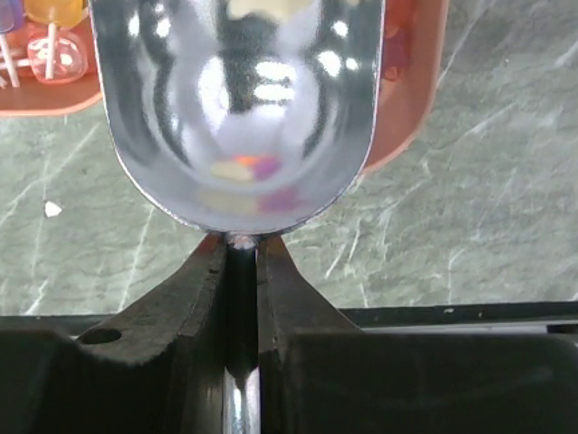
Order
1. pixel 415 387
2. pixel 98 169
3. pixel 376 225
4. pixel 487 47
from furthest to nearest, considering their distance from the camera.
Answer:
pixel 376 225, pixel 98 169, pixel 487 47, pixel 415 387

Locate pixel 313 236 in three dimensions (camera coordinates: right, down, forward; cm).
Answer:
(1.2, 1.0, 27.2)

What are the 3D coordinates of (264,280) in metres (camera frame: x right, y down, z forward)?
(-0.005, 0.012, 0.104)

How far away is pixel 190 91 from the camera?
99 mm

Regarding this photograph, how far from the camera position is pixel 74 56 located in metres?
0.190

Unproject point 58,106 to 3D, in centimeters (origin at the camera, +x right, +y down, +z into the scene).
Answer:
(-8.3, -3.9, 18.2)

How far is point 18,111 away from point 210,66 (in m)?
0.118

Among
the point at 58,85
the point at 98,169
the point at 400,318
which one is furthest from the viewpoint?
the point at 400,318

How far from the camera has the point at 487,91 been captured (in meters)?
0.231

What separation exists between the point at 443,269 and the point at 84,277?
19.3 centimetres

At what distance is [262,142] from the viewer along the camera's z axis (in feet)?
0.344

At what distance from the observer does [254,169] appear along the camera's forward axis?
0.108m

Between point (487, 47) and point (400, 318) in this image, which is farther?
point (400, 318)

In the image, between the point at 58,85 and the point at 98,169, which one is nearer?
the point at 58,85

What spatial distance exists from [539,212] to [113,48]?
0.238 metres

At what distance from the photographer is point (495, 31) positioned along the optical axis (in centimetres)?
21.6

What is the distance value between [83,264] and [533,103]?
23.5 cm

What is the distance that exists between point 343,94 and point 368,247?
0.183 meters

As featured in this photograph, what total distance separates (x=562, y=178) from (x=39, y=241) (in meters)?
0.264

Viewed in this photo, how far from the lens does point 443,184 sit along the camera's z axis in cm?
25.8

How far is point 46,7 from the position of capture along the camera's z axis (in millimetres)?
180

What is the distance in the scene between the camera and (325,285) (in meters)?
0.292
